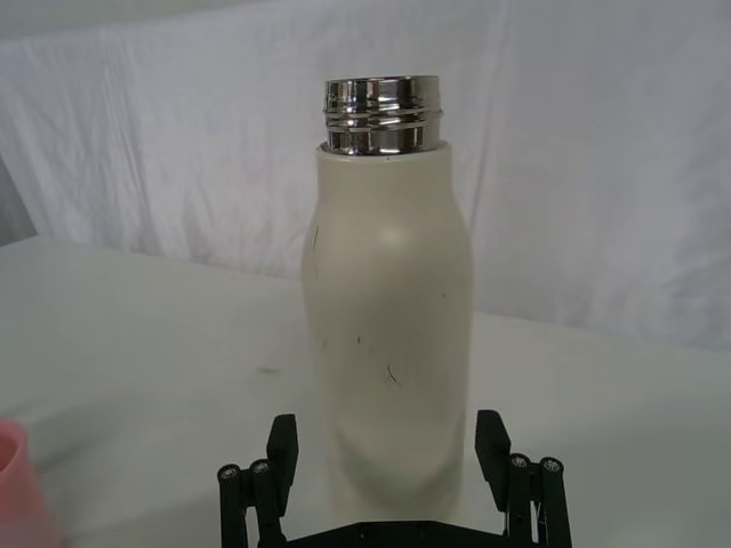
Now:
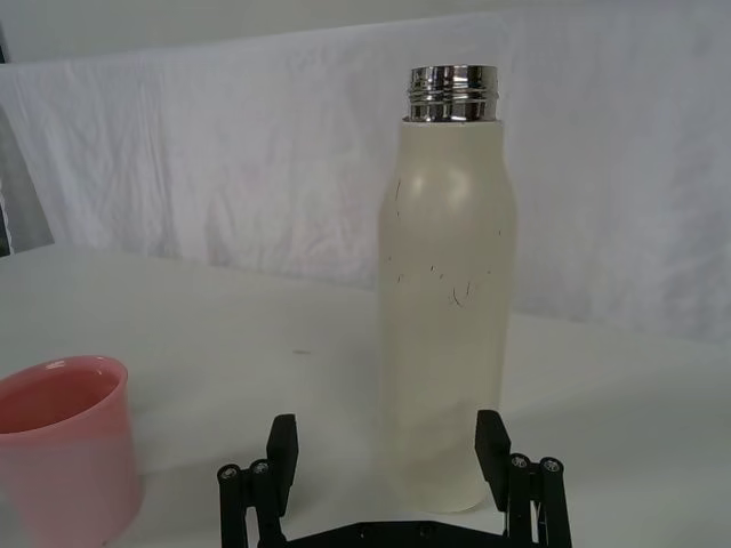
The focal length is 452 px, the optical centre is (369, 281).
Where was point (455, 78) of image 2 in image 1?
[380, 97]
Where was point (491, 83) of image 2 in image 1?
[431, 100]
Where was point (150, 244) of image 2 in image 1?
[129, 236]
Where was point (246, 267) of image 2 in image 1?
[227, 260]
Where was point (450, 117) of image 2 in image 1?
[378, 148]
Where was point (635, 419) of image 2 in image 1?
[630, 460]
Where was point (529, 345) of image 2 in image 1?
[518, 360]
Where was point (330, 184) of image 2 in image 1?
[308, 173]
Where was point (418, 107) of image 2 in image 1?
[337, 135]
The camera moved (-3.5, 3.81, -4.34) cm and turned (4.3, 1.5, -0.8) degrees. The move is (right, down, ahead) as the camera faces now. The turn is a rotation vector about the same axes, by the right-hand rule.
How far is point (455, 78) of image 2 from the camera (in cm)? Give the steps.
In image 1: (380, 97)
Lens distortion: small
With the camera's turn undone = (380, 97) rotated by (-4.3, -1.5, 0.8) degrees = (370, 136)
Disparity in x = 370 - 455 = -85 px
Pixels from centre = 370 - 369 = 1 px
Depth = (focal length * move right - pixels from centre * move ahead) / disparity = (452 * (-3.5) - 1 * (-4.34)) / (-85) = (-1582 - (-4.34)) / (-85) = -1577.66 / (-85) = 18.6 cm
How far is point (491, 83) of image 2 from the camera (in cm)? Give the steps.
In image 1: (431, 100)
Lens distortion: small
With the camera's turn undone = (431, 100) rotated by (-4.3, -1.5, 0.8) degrees = (420, 140)
Disparity in x = 420 - 491 = -71 px
Pixels from centre = 420 - 369 = 51 px
Depth = (focal length * move right - pixels from centre * move ahead) / disparity = (452 * (-3.5) - 51 * (-4.34)) / (-71) = (-1582 - (-221.34)) / (-71) = -1360.66 / (-71) = 19.2 cm
